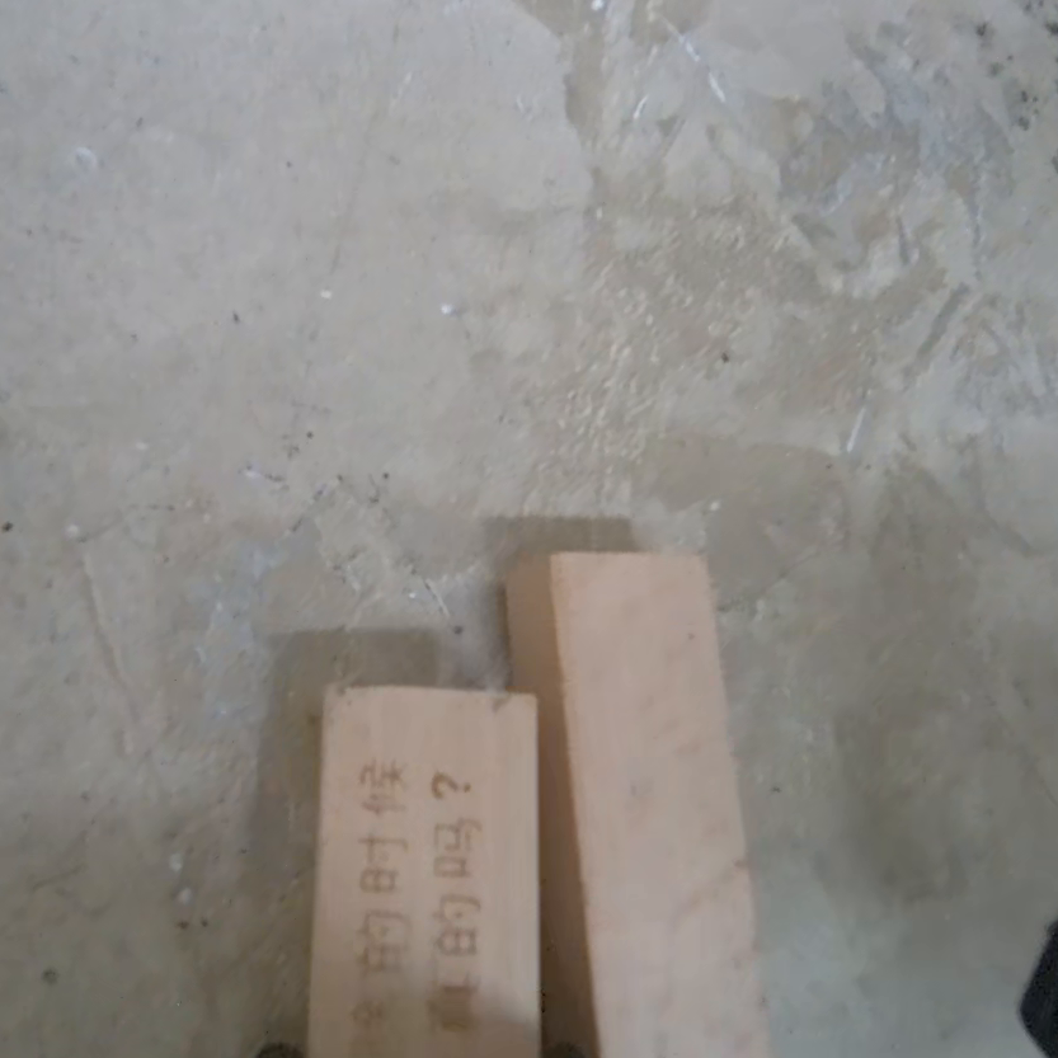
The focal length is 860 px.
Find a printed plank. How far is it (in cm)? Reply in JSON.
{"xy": [426, 868], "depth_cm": 9.3}
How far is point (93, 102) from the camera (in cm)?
11.4
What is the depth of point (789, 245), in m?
0.154
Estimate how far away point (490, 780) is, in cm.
9.6
